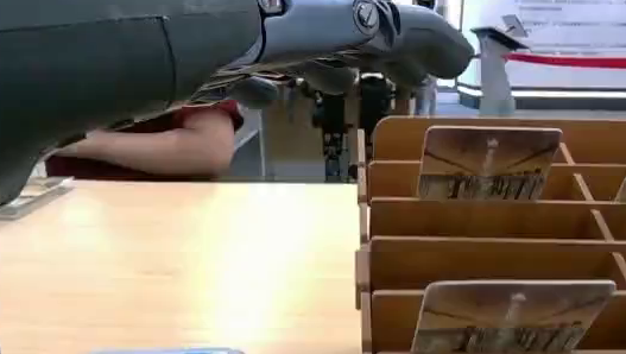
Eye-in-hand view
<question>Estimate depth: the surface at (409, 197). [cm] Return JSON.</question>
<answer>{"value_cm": 23.7}</answer>
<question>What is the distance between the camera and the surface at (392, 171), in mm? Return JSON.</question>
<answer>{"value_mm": 236}</answer>
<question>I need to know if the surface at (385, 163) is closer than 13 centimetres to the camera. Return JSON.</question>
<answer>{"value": false}</answer>
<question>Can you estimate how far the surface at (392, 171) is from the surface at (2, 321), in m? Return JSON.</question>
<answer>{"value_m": 0.266}</answer>
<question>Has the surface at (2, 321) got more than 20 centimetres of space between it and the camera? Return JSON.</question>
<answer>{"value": true}</answer>
